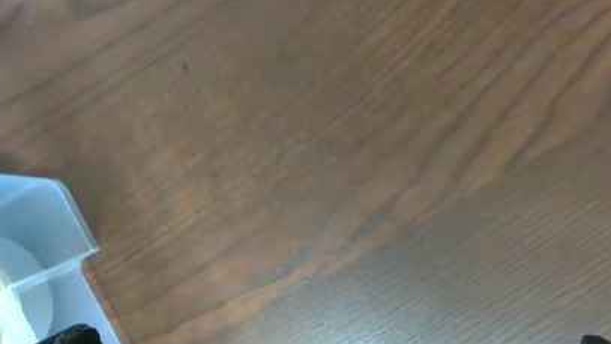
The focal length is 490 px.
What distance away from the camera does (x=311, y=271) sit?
0.336 metres

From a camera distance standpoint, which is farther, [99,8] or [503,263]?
[99,8]

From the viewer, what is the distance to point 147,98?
0.357m

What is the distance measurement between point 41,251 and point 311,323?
210 mm

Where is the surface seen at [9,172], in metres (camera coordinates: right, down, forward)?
(-0.224, 0.001, 0.381)

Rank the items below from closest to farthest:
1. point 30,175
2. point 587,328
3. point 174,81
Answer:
point 587,328 < point 174,81 < point 30,175

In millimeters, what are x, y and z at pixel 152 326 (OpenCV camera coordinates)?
(-113, 115, 361)

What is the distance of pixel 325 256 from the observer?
334 mm

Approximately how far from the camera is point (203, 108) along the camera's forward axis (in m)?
0.349

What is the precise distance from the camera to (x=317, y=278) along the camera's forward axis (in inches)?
13.20

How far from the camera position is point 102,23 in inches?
14.26

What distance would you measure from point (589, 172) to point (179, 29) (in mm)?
290

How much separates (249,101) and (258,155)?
3.8 centimetres

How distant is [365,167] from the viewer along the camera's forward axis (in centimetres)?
32.7

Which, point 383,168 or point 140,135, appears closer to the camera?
point 383,168

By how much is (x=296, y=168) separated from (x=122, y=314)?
0.565 ft

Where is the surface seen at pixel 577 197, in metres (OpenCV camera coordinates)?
(0.173, 0.016, 0.300)

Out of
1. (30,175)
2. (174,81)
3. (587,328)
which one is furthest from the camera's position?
(30,175)

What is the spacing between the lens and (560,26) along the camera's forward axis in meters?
0.300

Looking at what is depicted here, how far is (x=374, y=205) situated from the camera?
1.070 feet

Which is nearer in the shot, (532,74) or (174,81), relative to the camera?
(532,74)

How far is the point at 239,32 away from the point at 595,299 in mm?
295

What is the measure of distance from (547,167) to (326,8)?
0.584 feet
